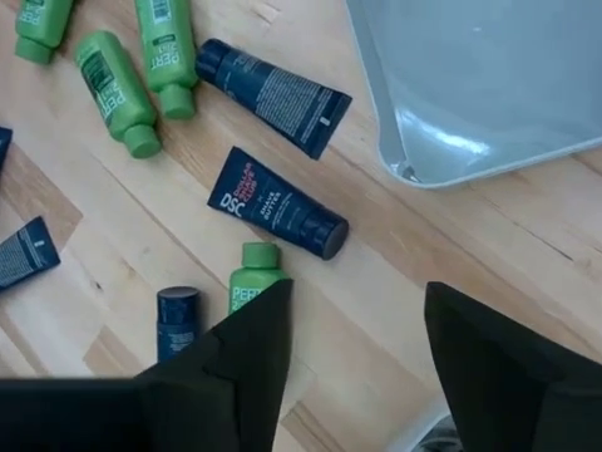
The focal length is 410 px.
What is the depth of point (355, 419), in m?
0.26
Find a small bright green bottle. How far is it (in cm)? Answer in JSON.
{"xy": [252, 278], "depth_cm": 25.9}
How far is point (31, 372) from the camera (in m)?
0.35
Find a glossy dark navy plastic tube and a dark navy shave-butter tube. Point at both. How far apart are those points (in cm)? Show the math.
Glossy dark navy plastic tube: at (24, 256), depth ≈ 33.8 cm
Dark navy shave-butter tube: at (300, 107), depth ≈ 26.6 cm
Gap across the image ≈ 25.5 cm
Depth gap = 33.8 - 26.6 = 7.2 cm
Straight-line distance = √(gap across the image² + depth gap²) = √(25.5² + 7.2²) = 26.5 cm
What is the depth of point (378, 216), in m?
0.26
